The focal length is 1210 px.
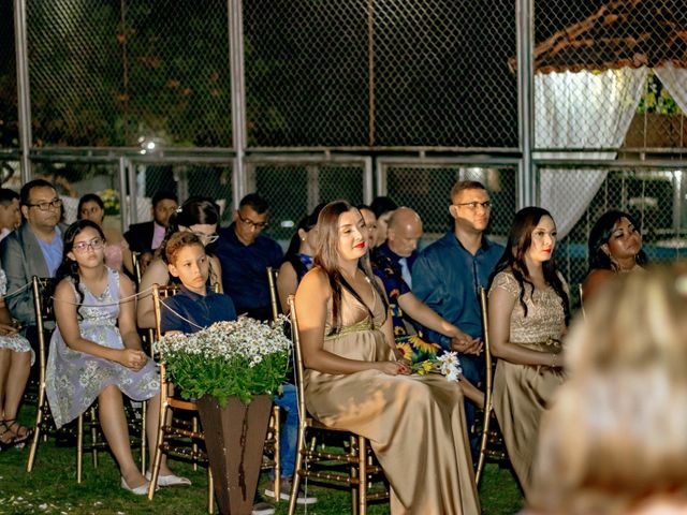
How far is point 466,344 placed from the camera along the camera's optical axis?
7.24 m

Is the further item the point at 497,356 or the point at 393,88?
the point at 393,88

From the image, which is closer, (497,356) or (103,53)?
(497,356)

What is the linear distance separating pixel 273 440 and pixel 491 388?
1.24m

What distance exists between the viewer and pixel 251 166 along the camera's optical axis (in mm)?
10797

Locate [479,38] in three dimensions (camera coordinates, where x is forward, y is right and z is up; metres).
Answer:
(9.58, 1.08, 1.74)

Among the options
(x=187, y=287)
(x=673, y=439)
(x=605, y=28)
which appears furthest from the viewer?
(x=605, y=28)

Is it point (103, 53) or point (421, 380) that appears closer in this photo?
point (421, 380)

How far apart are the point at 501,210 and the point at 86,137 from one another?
15.6 feet

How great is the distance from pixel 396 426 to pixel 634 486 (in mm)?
4413

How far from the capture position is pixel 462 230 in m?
7.66

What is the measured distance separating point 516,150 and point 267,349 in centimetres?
382

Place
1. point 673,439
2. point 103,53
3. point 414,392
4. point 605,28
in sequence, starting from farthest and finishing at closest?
point 103,53, point 605,28, point 414,392, point 673,439

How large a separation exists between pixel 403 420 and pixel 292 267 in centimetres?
182

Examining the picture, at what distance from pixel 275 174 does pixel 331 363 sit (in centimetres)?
500

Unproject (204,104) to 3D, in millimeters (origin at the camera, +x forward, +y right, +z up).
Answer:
(11375, -1311, 1443)

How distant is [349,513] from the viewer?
6504 millimetres

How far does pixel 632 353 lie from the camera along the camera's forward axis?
1419 millimetres

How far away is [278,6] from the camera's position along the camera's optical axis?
10.7 metres

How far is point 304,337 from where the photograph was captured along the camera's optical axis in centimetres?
607

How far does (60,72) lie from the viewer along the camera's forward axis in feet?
40.7

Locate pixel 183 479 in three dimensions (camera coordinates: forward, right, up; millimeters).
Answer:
(7164, -953, -1317)

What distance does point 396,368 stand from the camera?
19.7ft
